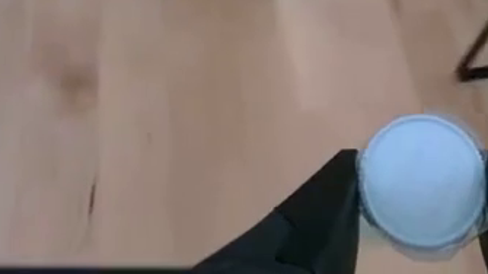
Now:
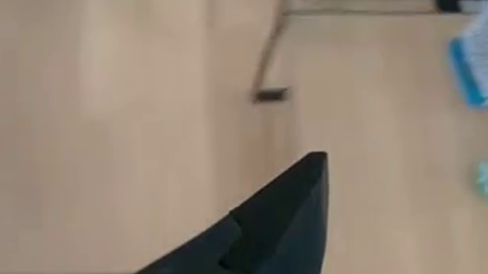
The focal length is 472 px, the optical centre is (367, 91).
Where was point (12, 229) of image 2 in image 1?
hidden
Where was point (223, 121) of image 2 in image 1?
[434, 104]
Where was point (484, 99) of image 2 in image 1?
out of view
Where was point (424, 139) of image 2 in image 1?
out of view
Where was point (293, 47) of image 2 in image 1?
out of view
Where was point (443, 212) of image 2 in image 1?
out of view
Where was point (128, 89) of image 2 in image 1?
[337, 81]
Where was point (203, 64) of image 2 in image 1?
[400, 51]
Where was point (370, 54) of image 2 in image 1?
out of view
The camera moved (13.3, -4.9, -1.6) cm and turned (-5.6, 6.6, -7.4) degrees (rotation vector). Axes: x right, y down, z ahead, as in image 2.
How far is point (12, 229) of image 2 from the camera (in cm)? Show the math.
Match in image 1: hidden, so can't triangulate
Depth by eye ≈ 32.7 cm
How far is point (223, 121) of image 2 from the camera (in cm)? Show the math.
Match in image 1: (434, 104)
Lens distortion: small
With the camera's turn undone = (434, 104) rotated by (5.6, -6.6, 7.4) degrees = (380, 63)
Parallax in x = 380 − 223 = 157 px
Pixels from centre = 380 − 367 = 13 px
Depth = (focal length × move right − pixels from centre × move ahead) / parallax = (472 × 13.3 − 13 × (-1.6)) / 157 = (6277.6 − (-20.8)) / 157 = 6298.4 / 157 = 40.1 cm
